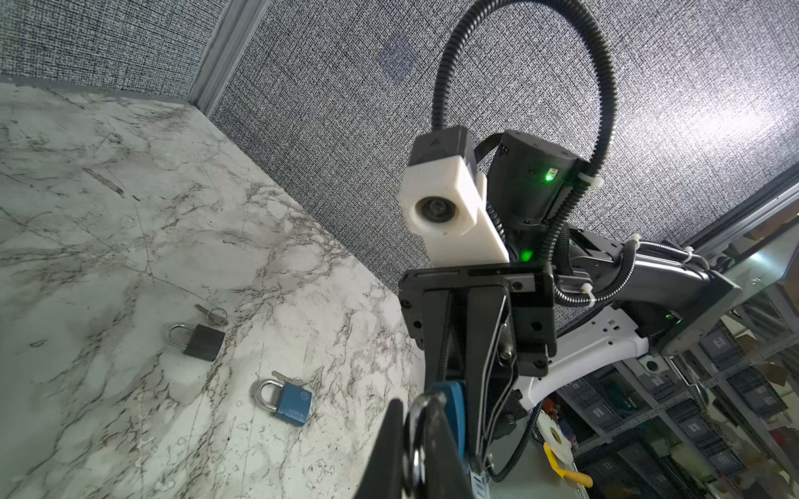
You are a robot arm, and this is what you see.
Coming at the blue padlock seen at (292, 409) from the side nearest the gripper: is that from the right or left in the image? right
Which way must the camera pan, left or right, for the black padlock seen at (203, 345) to leave the frame without ever passing the middle? right
For a grab at the centre of this view, which way should the robot correct to get the black padlock seen at (203, 345), left or right? left
When listing objects in order starting from the image's right edge, does the silver key seen at (298, 381) come before or after the gripper? after
